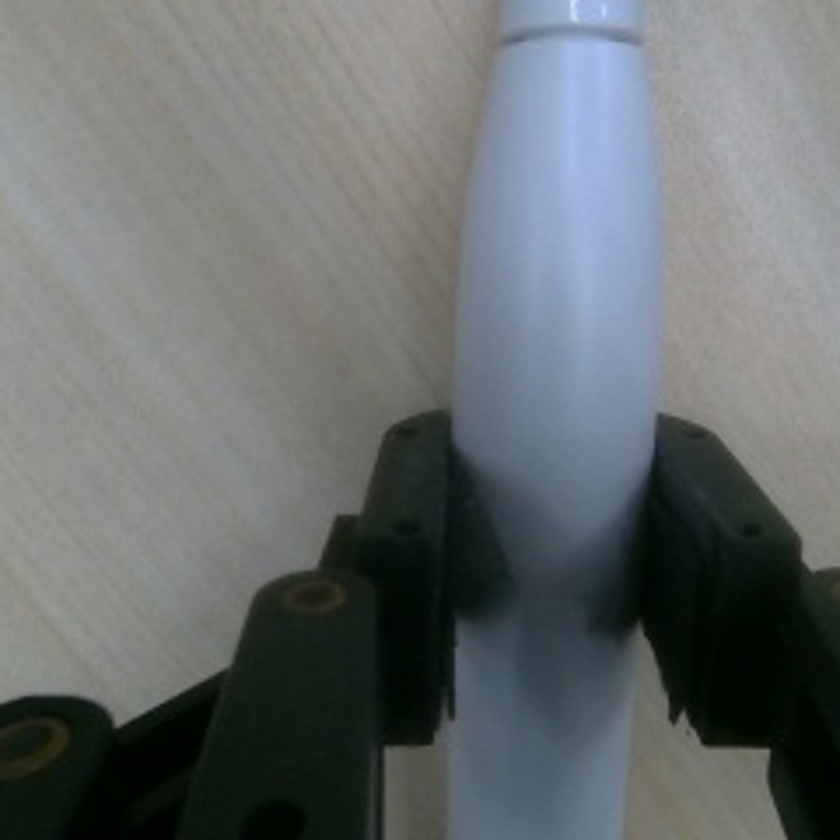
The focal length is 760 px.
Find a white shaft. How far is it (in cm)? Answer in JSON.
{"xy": [558, 288], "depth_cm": 7.6}
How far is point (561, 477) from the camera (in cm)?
7.8
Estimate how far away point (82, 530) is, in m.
0.117
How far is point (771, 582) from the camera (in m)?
0.068
